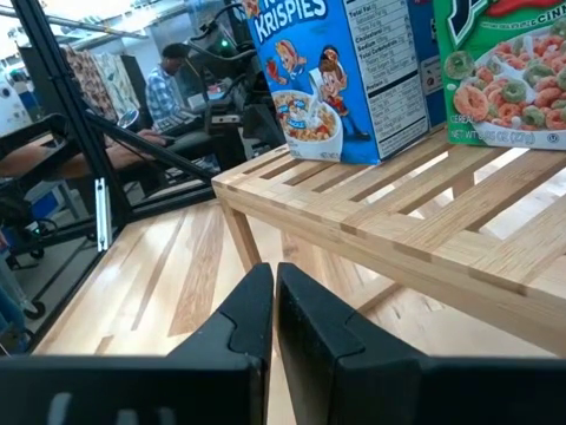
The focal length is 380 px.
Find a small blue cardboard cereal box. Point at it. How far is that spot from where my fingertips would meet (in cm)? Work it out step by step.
Where the fingertips would meet: at (273, 279), depth ≈ 10.9 cm
Small blue cardboard cereal box: at (336, 52), depth ≈ 17.2 cm
Forward = object depth − fingertip depth = 17.2 − 10.9 = 6.3 cm
Right of the fingertips ≈ 3.5 cm
Down from the fingertips ≈ -9.2 cm
Distance = √(forward² + right² + down²) = √(6.3² + 3.5² + (-9.2)²) = 11.7 cm
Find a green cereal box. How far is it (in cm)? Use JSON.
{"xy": [525, 47], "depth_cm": 13.4}
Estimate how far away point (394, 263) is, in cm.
11.9
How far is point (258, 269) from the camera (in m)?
0.099
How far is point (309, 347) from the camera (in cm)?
7.1
